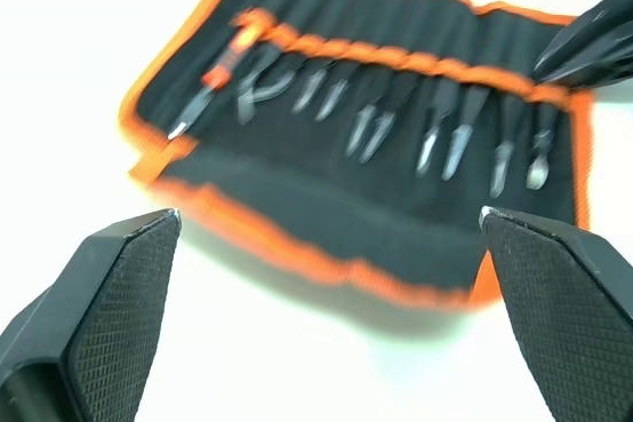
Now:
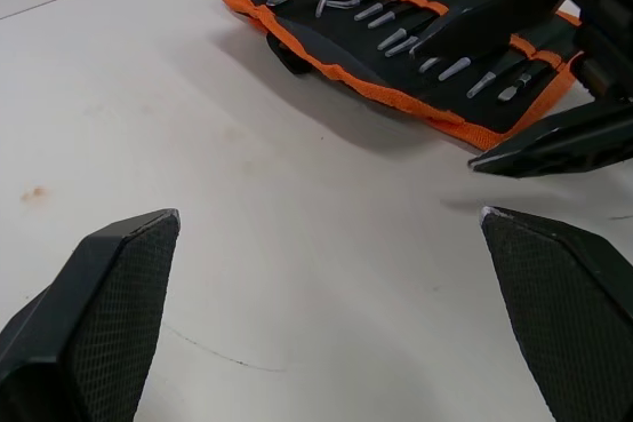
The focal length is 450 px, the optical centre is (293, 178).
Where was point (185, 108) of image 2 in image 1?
hidden
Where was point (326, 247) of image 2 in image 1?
out of view
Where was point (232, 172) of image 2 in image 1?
out of view
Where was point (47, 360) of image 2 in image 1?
on the gripper
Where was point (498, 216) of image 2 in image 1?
on the gripper
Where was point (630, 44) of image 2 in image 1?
out of view
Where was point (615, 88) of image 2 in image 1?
out of view
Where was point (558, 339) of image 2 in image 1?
on the gripper
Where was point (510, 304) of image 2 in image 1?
on the gripper
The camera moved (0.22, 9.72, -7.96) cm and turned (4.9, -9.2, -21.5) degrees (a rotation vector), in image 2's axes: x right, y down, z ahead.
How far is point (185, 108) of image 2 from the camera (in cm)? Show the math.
Match in image 1: hidden, so can't triangulate
Depth by eye ≈ 23.6 cm
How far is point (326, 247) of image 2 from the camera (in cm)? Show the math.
Match in image 1: out of view, so can't triangulate
Depth by eye ≈ 18.1 cm
